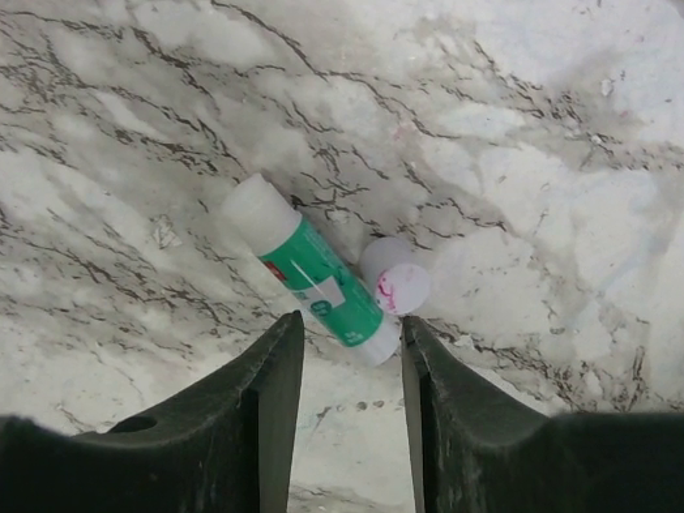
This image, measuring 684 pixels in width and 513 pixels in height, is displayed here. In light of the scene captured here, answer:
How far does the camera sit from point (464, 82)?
163 millimetres

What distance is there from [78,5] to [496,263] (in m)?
0.158

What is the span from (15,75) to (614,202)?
203 millimetres

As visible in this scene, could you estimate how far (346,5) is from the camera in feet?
0.482

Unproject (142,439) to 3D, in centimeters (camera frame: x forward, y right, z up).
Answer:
(6.6, -2.5, -2.3)

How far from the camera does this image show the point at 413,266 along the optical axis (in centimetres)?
16.6

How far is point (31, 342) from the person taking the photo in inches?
6.93

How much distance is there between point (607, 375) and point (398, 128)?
165 mm

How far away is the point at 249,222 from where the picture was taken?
6.14 inches

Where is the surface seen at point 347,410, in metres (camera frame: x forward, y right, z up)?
(0.216, 0.003, -0.065)

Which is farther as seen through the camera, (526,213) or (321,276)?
(526,213)

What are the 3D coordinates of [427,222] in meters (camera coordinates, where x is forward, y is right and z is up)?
(0.183, 0.031, 0.012)

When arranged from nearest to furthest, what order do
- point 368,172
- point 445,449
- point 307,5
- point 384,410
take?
point 445,449, point 307,5, point 368,172, point 384,410

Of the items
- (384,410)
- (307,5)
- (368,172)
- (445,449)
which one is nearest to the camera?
(445,449)

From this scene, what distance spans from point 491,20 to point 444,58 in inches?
0.72

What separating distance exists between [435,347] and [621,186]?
12.7 centimetres

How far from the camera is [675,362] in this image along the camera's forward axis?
244 millimetres

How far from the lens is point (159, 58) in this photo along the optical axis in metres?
0.145

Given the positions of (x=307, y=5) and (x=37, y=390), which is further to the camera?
(x=37, y=390)

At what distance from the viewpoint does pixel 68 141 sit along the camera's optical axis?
15.0cm

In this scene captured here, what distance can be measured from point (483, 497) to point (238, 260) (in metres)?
0.136

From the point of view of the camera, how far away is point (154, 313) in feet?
0.588

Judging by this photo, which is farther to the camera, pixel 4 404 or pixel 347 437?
pixel 347 437
